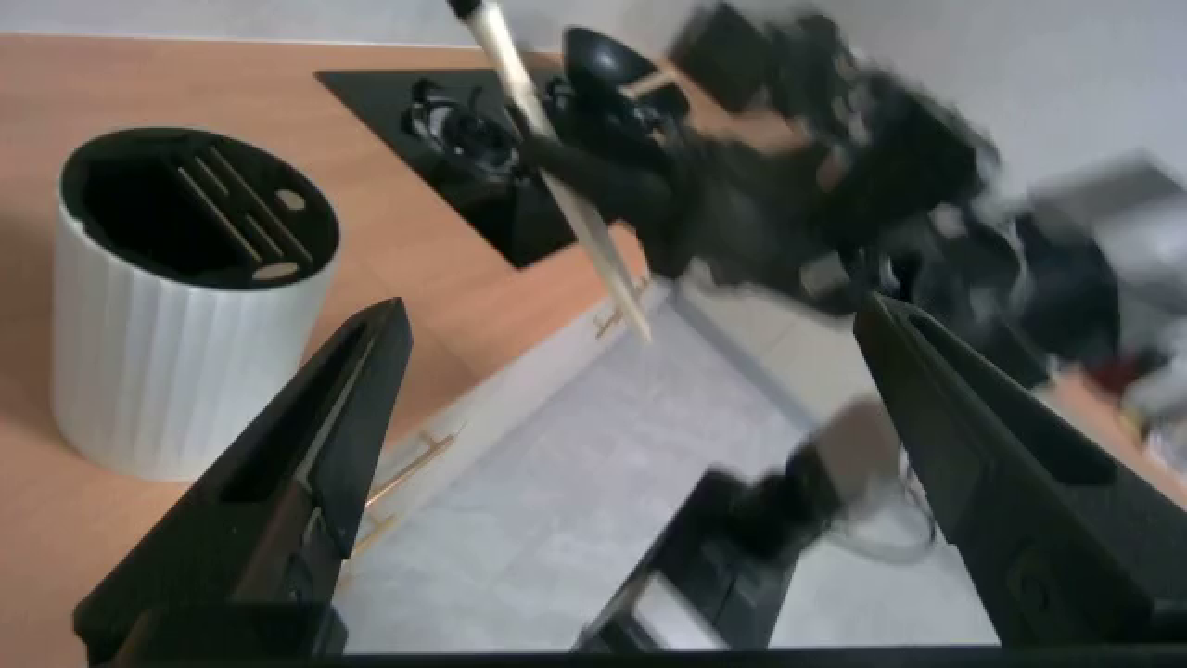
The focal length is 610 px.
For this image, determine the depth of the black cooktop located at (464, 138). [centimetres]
It's roughly 94.3 cm from the lens.
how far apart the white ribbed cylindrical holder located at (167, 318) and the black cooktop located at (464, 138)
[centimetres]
They're about 70.9 cm apart.
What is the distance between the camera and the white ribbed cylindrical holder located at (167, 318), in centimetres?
Maybe 30.4 cm.
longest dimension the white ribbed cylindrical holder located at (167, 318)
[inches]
I'd put the white ribbed cylindrical holder located at (167, 318) at 9.1 in.
